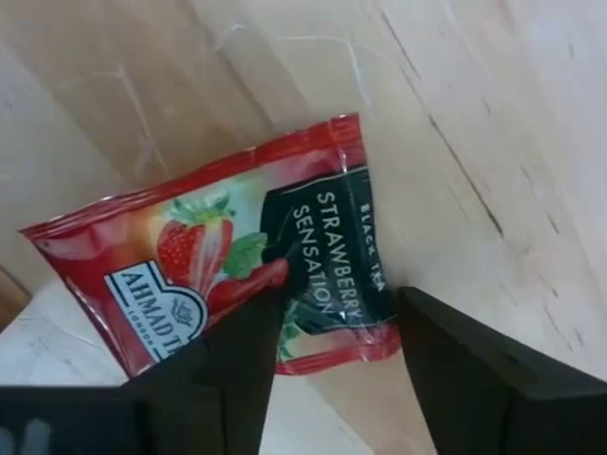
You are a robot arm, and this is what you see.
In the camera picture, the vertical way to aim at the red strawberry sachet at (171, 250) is up.
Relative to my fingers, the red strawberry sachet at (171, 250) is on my left.
